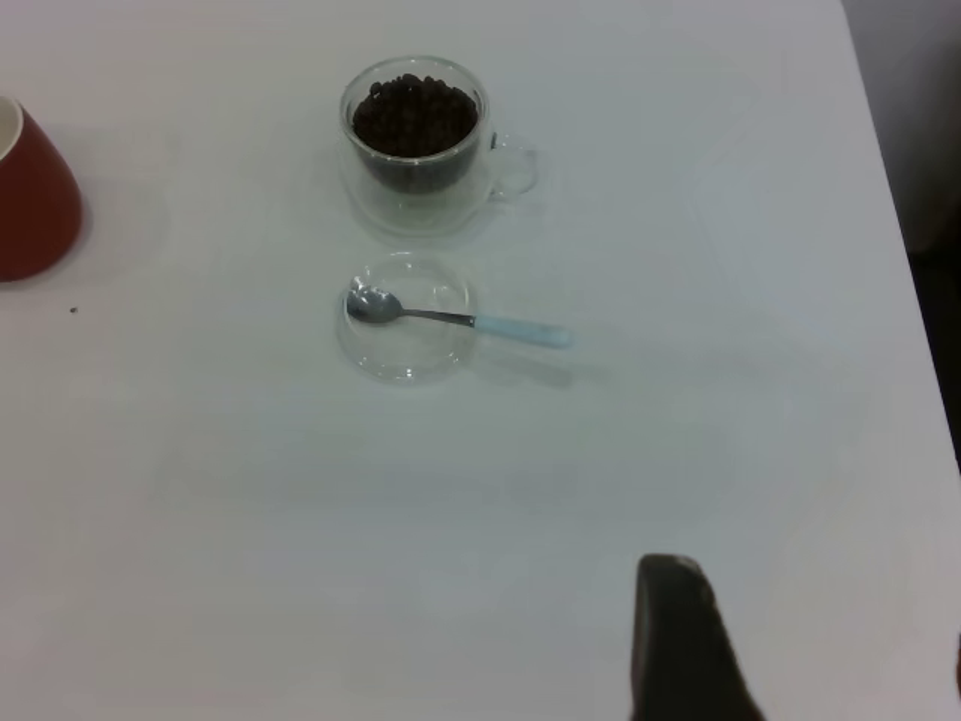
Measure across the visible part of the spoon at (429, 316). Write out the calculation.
True size ≈ 13.3 cm
Opposite edges: (346, 296), (560, 348)
Apparent size = √((560 - 346)² + (348 - 296)²) = 220 px
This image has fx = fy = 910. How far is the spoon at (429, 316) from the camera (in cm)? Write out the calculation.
Distance = focal length · true size / apparent size = 910 · 13.3 / 220 = 55.0 cm
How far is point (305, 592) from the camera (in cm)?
46.9
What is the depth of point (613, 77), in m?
0.650
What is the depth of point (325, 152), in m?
0.615
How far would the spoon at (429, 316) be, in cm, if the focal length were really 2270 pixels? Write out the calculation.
Distance = focal length · true size / apparent size = 2270 · 13.3 / 220 = 137.2 cm
